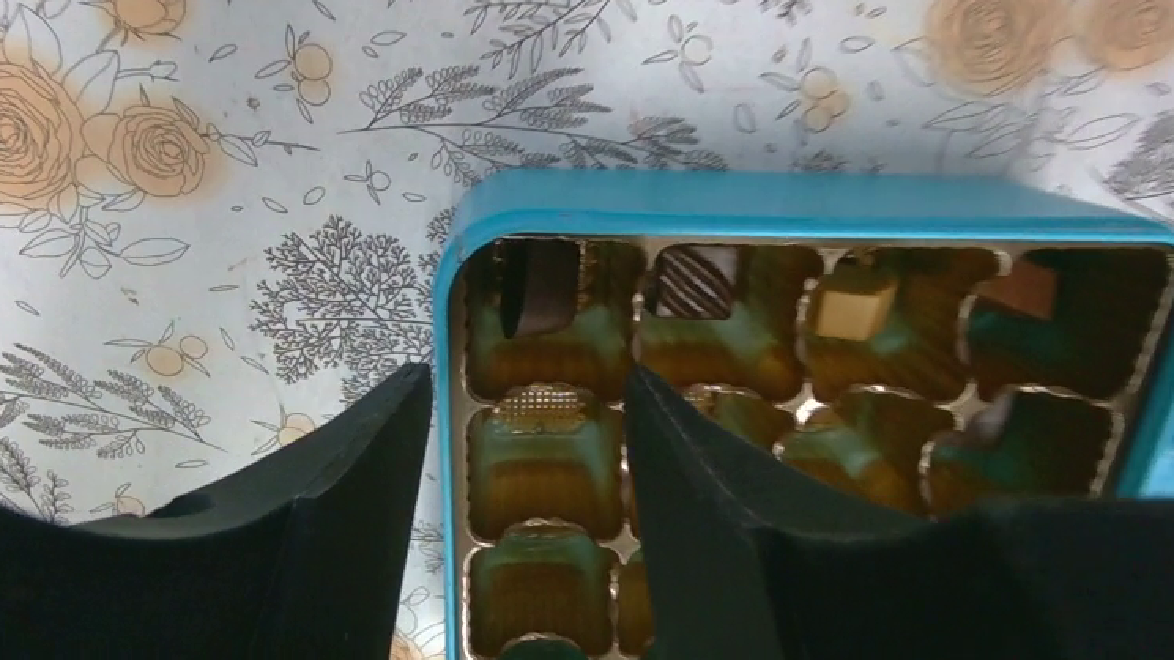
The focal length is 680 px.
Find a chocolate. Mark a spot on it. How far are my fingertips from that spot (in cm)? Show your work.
Where the fingertips would meet: pixel (527, 376), depth ~ 14.9 cm
Chocolate: pixel (694, 268), depth ~ 18.1 cm
Forward = object depth - fingertip depth = 18.1 - 14.9 = 3.2 cm
Right of the fingertips ~ 4.4 cm
Down from the fingertips ~ -2.5 cm
Straight-line distance = sqrt(forward**2 + right**2 + down**2) = sqrt(3.2**2 + 4.4**2 + (-2.5)**2) = 6.0 cm
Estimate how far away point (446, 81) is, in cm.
18.7
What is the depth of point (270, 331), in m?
0.21
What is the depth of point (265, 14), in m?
0.18
